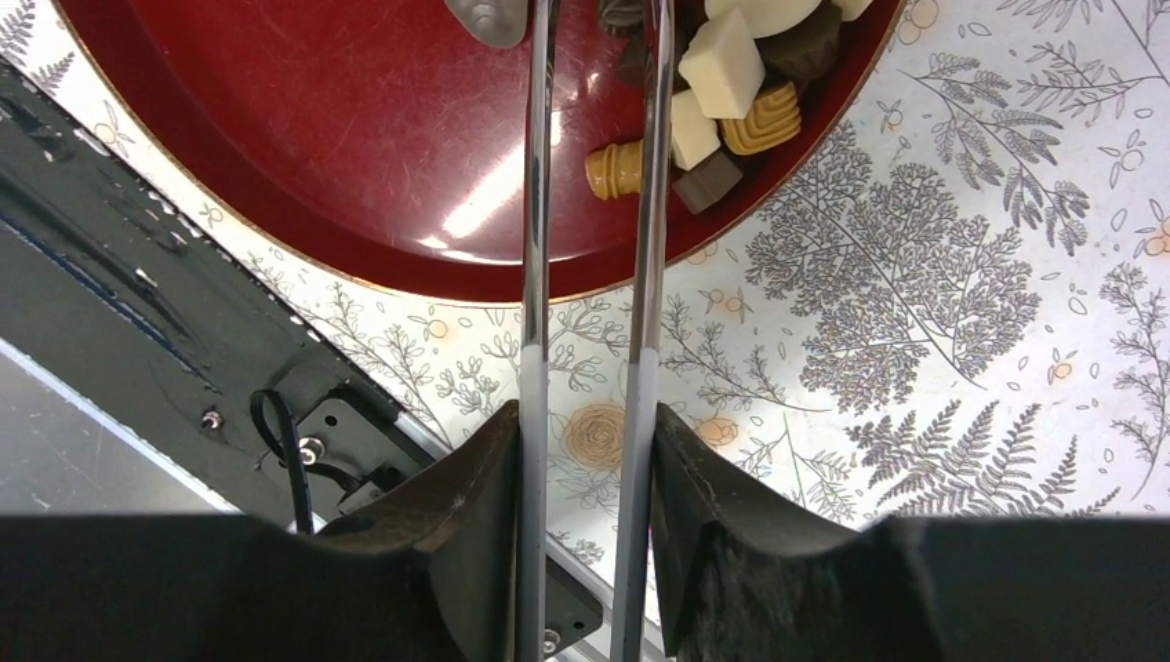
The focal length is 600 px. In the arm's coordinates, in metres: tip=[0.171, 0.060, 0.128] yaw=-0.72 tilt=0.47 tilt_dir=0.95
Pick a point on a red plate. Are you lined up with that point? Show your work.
Red plate: pixel (334, 109)
Spot straight below the gripper: (603, 286)
Gap right in the image ~ -0.109 m
Gap up in the image ~ 0.067 m
Image right, in the arm's axes = (cos(yaw), sin(yaw)) = (cos(-0.72), sin(-0.72)) = (0.752, -0.659)
Image up, in the arm's axes = (-sin(yaw), cos(yaw)) = (0.659, 0.752)
Move = gap right * image right + gap up * image up = -0.109 * (0.752, -0.659) + 0.067 * (0.659, 0.752) = (-0.038, 0.122) m
New position = tip + move = (0.171, 0.060) + (-0.038, 0.122) = (0.133, 0.182) m
Distance to move = sqrt((-0.038)**2 + 0.122**2) = 0.128 m
Lined up (within 0.02 m)? 0.128 >= 0.02, so no
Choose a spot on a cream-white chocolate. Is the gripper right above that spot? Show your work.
Cream-white chocolate: pixel (720, 65)
Spot straight below the gripper: (603, 286)
Gap right in the image ~ 0.039 m
Gap up in the image ~ 0.080 m
Image right, in the arm's axes = (cos(yaw), sin(yaw)) = (cos(-0.72), sin(-0.72)) = (0.752, -0.659)
Image up, in the arm's axes = (-sin(yaw), cos(yaw)) = (0.659, 0.752)
Move = gap right * image right + gap up * image up = 0.039 * (0.752, -0.659) + 0.080 * (0.659, 0.752) = (0.082, 0.034) m
New position = tip + move = (0.171, 0.060) + (0.082, 0.034) = (0.253, 0.094) m
Distance to move = sqrt(0.082**2 + 0.034**2) = 0.089 m
Lined up (within 0.02 m)? 0.089 >= 0.02, so no
